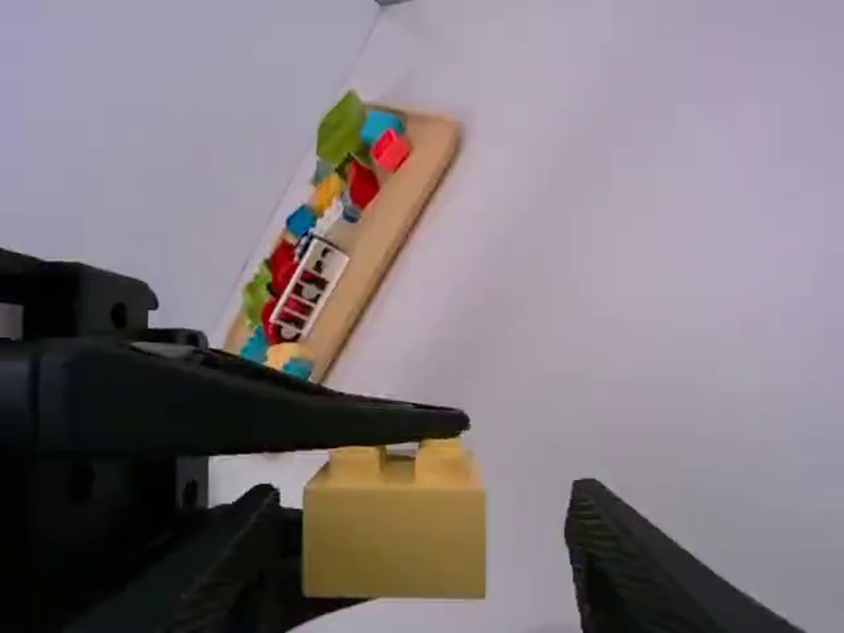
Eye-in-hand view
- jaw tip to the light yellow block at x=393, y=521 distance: 1.5cm
